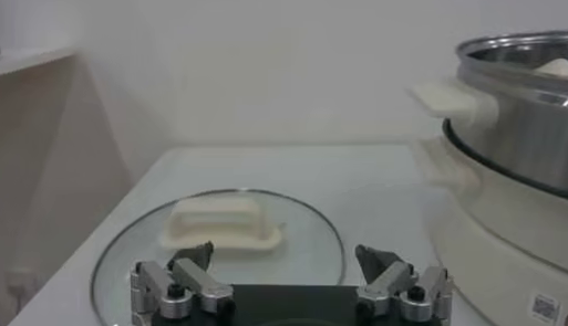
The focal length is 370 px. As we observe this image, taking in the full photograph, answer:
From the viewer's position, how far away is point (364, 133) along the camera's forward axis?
68.7 centimetres

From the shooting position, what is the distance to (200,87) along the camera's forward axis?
0.682m

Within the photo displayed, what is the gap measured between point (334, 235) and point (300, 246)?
1.79 inches

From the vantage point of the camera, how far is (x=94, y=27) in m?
0.652

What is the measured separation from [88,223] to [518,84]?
0.882m

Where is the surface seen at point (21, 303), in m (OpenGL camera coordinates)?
(-0.729, -0.390, -0.978)

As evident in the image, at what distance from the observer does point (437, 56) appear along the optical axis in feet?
2.045

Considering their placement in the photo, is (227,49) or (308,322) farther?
(227,49)

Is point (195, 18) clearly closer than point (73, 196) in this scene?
Yes

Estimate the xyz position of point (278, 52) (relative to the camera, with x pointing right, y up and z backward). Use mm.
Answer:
(-11, 195, -644)

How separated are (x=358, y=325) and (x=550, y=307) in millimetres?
203

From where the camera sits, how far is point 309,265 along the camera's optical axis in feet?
1.298

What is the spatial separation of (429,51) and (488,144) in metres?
0.403

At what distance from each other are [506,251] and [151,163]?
65.8 cm

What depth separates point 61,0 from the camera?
637 millimetres

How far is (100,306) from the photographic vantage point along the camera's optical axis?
353 mm

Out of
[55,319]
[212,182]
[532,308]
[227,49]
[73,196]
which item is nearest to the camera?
[532,308]

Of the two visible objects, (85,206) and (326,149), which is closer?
(326,149)

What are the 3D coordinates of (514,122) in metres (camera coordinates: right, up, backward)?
(0.153, 0.027, -0.246)

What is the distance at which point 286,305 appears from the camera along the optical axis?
0.150m

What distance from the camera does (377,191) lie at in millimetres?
530

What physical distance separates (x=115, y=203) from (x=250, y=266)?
53.8 cm

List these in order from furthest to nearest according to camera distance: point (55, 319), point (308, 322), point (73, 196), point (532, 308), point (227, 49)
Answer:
point (73, 196), point (227, 49), point (55, 319), point (532, 308), point (308, 322)
